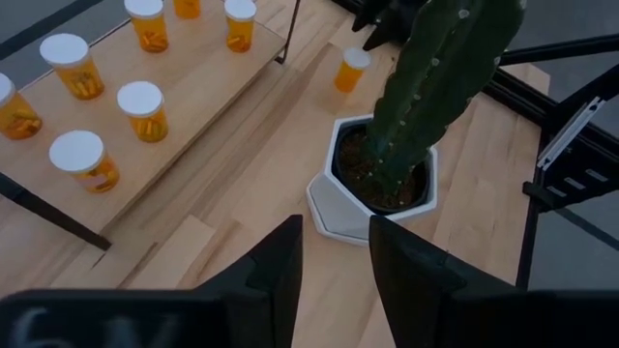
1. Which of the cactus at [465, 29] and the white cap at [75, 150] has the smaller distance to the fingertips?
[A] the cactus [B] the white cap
A
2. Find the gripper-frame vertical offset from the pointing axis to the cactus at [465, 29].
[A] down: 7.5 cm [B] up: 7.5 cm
B
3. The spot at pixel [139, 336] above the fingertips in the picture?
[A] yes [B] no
B
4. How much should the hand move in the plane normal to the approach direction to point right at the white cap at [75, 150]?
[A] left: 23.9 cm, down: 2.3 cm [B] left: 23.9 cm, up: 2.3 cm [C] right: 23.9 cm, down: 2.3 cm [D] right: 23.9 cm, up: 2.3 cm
A
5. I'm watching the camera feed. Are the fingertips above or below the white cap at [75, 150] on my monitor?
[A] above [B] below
B
